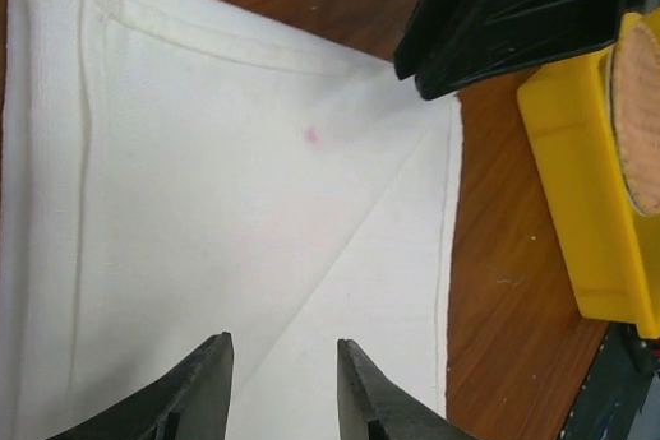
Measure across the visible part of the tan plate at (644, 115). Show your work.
True size: about 17.5 cm
Edges: (636, 23), (651, 214)
Size in the image = sqrt((651 - 636)^2 + (214 - 23)^2) = 192 px
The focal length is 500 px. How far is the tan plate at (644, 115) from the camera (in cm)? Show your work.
Depth = focal length * true size / size in the image = 500 * 17.5 / 192 = 45.6 cm
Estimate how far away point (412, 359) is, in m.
0.291
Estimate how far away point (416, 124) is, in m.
0.303
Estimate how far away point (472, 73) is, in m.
0.209
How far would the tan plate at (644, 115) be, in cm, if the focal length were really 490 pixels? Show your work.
Depth = focal length * true size / size in the image = 490 * 17.5 / 192 = 44.7 cm
